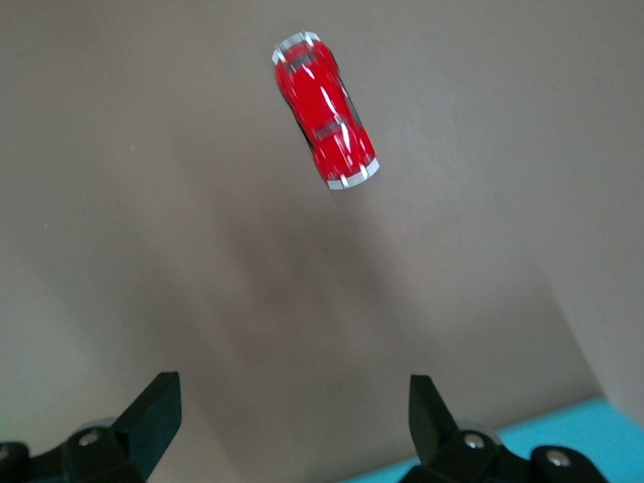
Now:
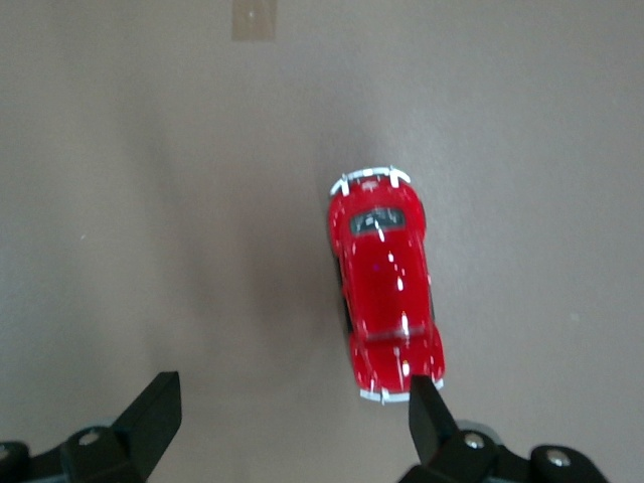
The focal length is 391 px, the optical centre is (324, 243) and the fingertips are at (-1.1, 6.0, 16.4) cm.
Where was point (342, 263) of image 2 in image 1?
[292, 103]
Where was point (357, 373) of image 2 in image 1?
[324, 175]
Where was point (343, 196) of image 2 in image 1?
[281, 62]
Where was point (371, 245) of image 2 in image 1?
[302, 78]
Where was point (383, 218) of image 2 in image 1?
[306, 61]
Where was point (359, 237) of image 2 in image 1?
[294, 77]
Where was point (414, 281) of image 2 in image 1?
[333, 92]
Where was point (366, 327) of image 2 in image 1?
[315, 132]
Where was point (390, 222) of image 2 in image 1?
[311, 62]
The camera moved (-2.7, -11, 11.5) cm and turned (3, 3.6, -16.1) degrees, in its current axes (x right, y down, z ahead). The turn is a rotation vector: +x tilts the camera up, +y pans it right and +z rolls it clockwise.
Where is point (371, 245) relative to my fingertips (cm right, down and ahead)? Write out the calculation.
In image 1: (302, 78)
Lens distortion: small
Corrected for the turn = (302, 78) rotated by (-3, -3.6, 16.1) degrees = (321, 98)
Disparity in y = 98 - 245 = -147 px
Pixels from centre = 98 - 243 = -145 px
Depth = (focal length · move down - pixels from centre · move ahead) / disparity = (391 · (-11) - (-145) · 11.5) / (-147) = (-4301 - (-1667.5)) / (-147) = -2633.5 / (-147) = 17.9 cm
Right of the camera = (x - centre x) · depth / focal length = (371 - 324) · 17.9 / 391 = 2.2 cm
Down from the camera = (y - centre y) · depth / focal length = (245 - 243) · 17.9 / 391 = 0.1 cm
From the fingertips = (right, down, depth) - fingertips = (2.2, 0.1, 17.9) - (-1.1, 6.0, 16.4) = (3.3, -5.9, 1.5) cm
Between the fingers? no
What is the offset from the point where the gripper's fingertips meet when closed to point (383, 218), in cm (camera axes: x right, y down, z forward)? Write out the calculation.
In image 1: (306, 61)
Lens distortion: small
Corrected for the turn = (306, 61) rotated by (-3, -3.6, 16.1) degrees = (330, 84)
Disparity in y = 84 - 218 = -134 px
Pixels from centre = 84 - 243 = -159 px
Depth = (focal length · move down - pixels from centre · move ahead) / disparity = (391 · (-11) - (-159) · 11.5) / (-134) = (-4301 - (-1828.5)) / (-134) = -2472.5 / (-134) = 18.5 cm
Right of the camera = (x - centre x) · depth / focal length = (383 - 324) · 18.5 / 391 = 2.8 cm
Down from the camera = (y - centre y) · depth / focal length = (218 - 243) · 18.5 / 391 = -1.2 cm
From the fingertips = (right, down, depth) - fingertips = (2.8, -1.2, 18.5) - (-1.1, 6.0, 16.4) = (3.9, -7.2, 2.1) cm
Between the fingers? no
